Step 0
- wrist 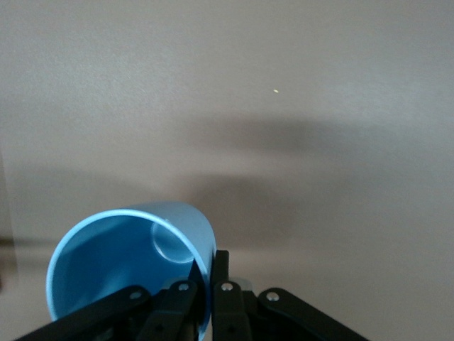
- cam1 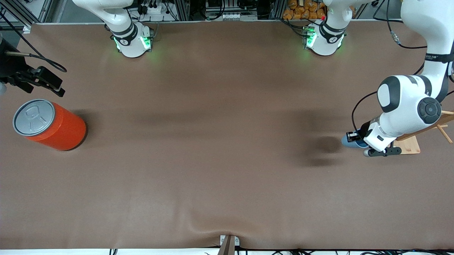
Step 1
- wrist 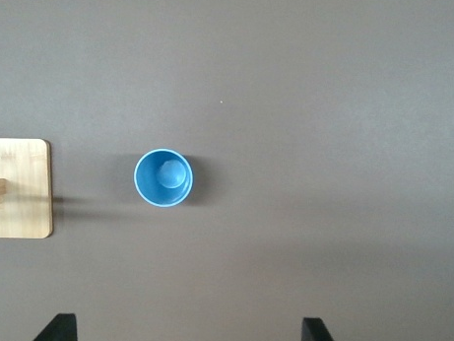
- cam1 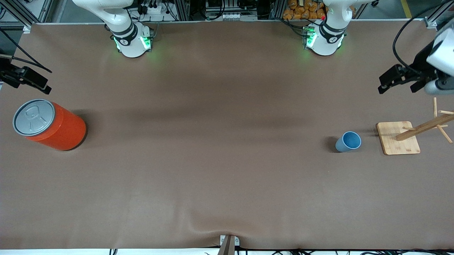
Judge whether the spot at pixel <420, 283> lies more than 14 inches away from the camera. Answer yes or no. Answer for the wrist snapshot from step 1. yes
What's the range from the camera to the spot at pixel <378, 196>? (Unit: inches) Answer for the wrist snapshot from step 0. approx. 11.5 inches
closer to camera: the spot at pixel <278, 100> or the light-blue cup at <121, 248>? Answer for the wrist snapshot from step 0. the light-blue cup at <121, 248>
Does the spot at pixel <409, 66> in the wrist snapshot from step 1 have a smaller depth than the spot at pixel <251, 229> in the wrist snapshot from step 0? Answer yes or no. no
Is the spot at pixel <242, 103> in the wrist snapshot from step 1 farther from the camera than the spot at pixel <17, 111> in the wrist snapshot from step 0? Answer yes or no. yes
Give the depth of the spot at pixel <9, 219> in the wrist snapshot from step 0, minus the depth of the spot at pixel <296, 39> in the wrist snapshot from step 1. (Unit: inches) -13.8 inches
